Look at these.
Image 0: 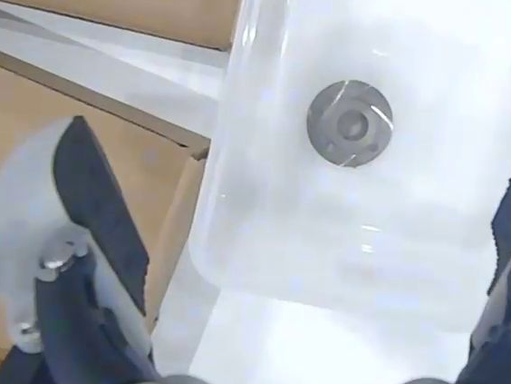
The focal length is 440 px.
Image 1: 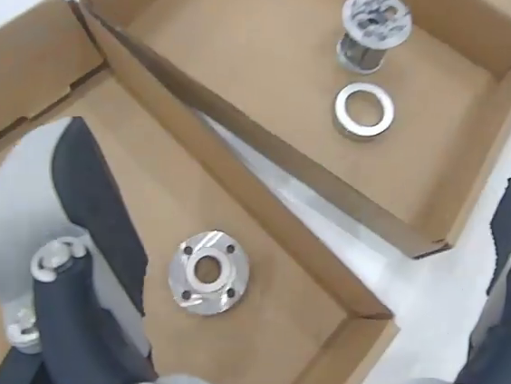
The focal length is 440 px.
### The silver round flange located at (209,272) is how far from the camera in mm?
308mm

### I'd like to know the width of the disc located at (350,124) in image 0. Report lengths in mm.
53mm

